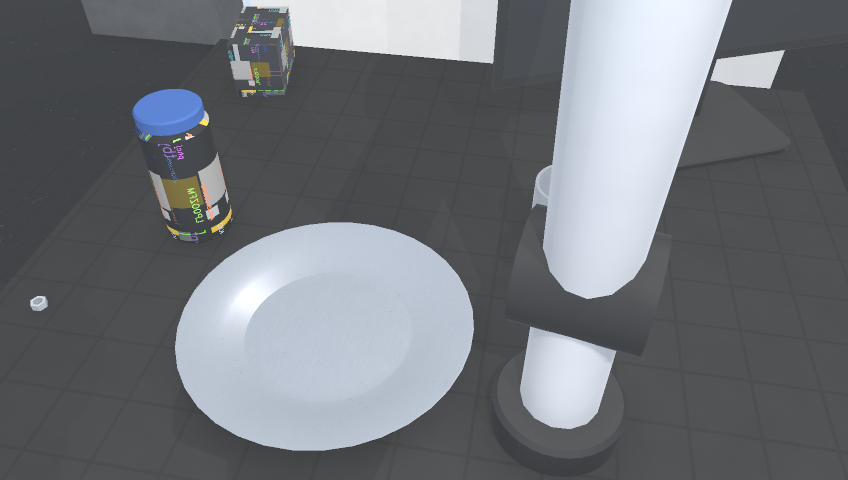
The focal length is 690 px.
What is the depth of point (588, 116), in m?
0.305
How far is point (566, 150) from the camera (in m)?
0.334
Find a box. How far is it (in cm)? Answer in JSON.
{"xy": [262, 51], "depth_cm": 89.0}
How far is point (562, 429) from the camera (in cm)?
51.8
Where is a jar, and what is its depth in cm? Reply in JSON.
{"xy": [183, 164], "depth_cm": 64.7}
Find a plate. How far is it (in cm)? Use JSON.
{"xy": [324, 336], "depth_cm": 62.3}
